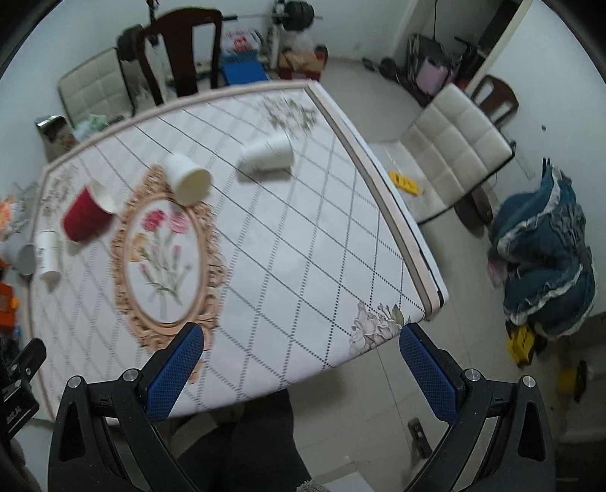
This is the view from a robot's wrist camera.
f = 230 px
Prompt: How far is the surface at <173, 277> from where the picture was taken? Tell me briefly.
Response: Approximately 33.0 cm.

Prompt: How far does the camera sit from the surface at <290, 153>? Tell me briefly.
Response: The depth is 39.0 cm.

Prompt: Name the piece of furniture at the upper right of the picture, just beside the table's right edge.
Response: white padded chair

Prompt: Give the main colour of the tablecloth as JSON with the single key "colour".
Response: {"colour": "white"}

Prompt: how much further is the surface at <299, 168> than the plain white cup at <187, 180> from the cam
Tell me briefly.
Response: Depth difference is 11.2 cm.

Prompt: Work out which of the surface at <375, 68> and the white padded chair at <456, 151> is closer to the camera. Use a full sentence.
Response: The white padded chair at <456, 151> is closer to the camera.

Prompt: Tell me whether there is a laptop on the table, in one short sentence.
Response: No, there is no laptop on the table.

